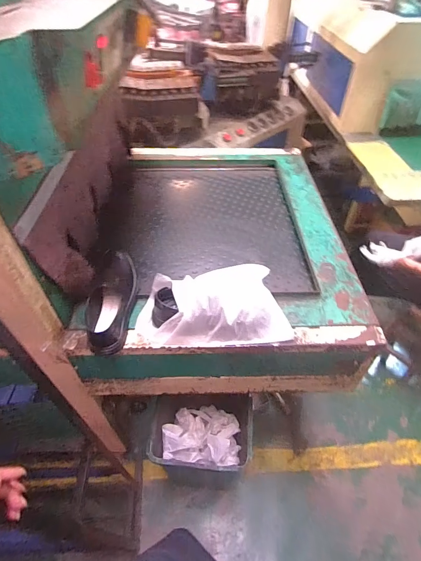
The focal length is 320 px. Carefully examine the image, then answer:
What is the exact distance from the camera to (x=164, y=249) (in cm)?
99.8

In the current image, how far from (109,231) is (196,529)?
1.201 m

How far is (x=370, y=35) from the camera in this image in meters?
1.712

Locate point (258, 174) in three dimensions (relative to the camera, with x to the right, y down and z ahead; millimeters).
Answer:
(194, -425, 1291)

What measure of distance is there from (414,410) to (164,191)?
1594 millimetres

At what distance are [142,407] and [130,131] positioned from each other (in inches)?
52.36

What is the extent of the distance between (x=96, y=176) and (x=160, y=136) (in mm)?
841

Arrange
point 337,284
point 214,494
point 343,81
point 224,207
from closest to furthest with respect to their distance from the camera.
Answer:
point 337,284, point 224,207, point 214,494, point 343,81

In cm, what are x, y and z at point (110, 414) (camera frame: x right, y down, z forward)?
(-33.9, 45.6, 109.5)

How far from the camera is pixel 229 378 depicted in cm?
86.7

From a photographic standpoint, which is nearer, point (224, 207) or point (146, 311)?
point (146, 311)

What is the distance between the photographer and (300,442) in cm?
152.7

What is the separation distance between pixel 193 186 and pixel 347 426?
4.249 feet

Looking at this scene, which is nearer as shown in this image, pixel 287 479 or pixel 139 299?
pixel 139 299

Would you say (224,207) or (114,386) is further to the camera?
(224,207)

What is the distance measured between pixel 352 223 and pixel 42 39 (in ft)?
7.077

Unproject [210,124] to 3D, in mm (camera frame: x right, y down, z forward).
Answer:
(1, -919, 1899)

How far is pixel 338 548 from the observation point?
48.89 inches

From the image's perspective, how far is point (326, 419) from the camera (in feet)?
4.976

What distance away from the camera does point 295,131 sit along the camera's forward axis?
7.707 feet

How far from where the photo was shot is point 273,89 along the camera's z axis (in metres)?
1.996

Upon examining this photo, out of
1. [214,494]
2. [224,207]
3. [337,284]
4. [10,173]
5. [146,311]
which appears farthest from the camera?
[214,494]

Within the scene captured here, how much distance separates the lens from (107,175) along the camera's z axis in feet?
3.464
